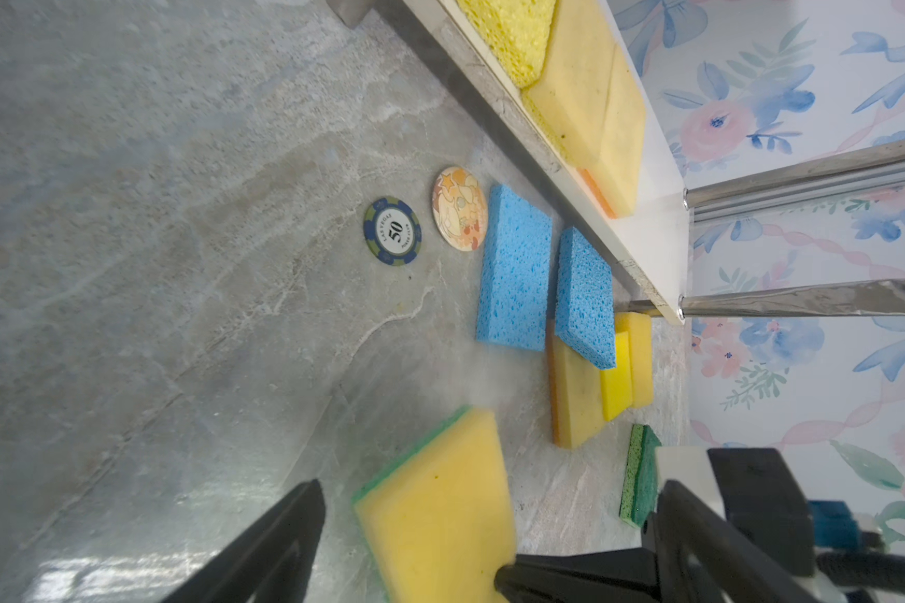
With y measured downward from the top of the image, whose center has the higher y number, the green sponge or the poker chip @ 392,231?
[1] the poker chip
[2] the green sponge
2

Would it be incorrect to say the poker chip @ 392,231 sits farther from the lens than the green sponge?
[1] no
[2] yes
2

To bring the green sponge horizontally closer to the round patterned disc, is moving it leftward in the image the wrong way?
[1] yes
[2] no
2

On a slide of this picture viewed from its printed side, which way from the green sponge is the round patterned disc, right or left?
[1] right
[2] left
2

